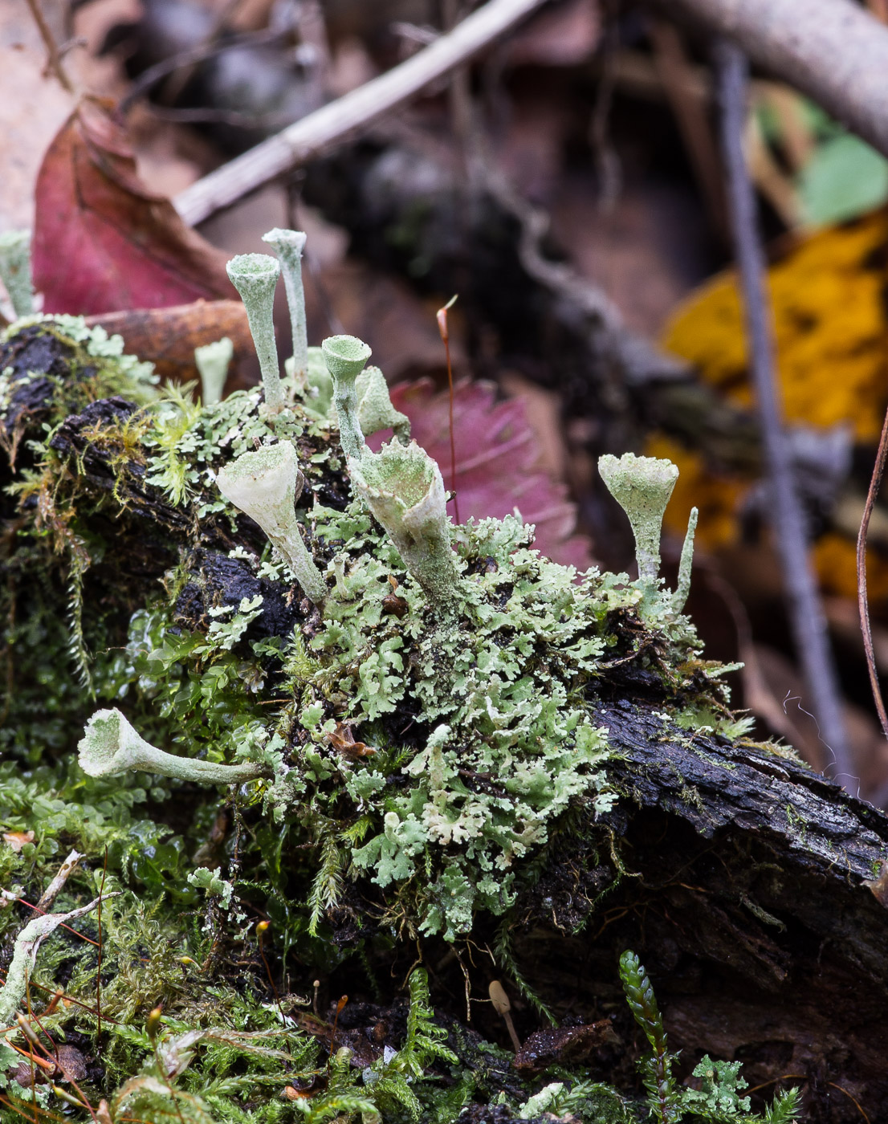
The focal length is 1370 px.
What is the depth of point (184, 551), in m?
0.15
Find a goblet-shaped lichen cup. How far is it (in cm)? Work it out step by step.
Location: (138, 753)
Edges: (80, 739), (260, 775)
Size in pixels = √((260 - 80)² + (775 - 739)²) = 184 px
Real size ≈ 1.8 cm
Depth = focal length × real size / size in pixels = 1370 × 1.8 / 184 = 13.4 cm
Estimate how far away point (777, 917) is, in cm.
13.9
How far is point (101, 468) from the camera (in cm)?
15.4
